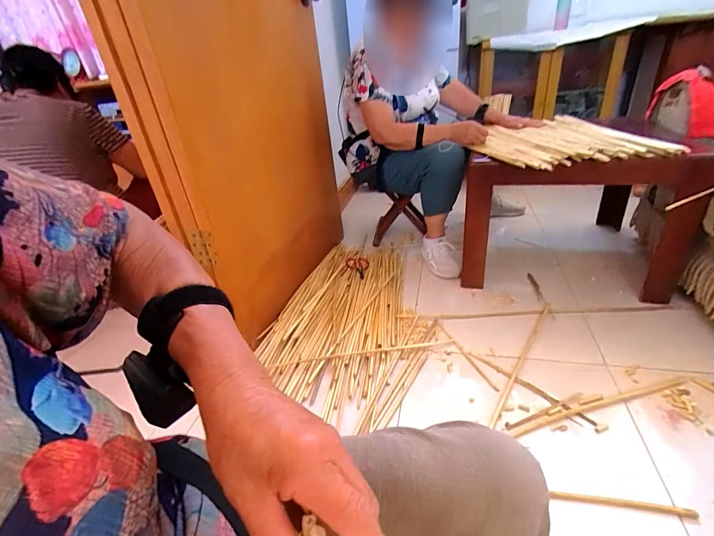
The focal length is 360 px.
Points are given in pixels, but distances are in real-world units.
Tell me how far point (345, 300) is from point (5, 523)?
106.7 cm

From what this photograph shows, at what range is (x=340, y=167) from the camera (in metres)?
1.733

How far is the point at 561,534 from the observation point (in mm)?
594

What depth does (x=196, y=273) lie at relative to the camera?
29.1 centimetres

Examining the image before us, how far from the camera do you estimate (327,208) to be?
1628 millimetres

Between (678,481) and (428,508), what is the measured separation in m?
0.655

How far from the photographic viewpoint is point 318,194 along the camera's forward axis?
5.187 ft

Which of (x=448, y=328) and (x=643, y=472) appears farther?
(x=448, y=328)

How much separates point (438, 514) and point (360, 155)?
4.335 feet

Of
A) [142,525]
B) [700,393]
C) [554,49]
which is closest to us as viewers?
[142,525]

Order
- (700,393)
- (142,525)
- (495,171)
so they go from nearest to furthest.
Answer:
(142,525) < (700,393) < (495,171)

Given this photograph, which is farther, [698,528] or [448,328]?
[448,328]

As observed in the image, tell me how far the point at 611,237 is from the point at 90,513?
1.696 meters

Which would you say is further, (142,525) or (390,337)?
(390,337)

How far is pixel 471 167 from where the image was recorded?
103.1 centimetres

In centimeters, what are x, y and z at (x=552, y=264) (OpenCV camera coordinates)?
(68.8, -1.2, 125.0)

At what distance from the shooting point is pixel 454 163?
3.884ft

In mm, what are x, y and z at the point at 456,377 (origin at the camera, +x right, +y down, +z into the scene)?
(254, 281, 912)

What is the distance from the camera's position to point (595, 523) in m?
0.605

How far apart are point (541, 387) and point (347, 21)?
2.237 m

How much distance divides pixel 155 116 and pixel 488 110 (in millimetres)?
1078

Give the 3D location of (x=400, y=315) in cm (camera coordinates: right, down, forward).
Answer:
(13.6, 14.8, 111.7)

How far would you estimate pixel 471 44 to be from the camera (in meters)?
1.908
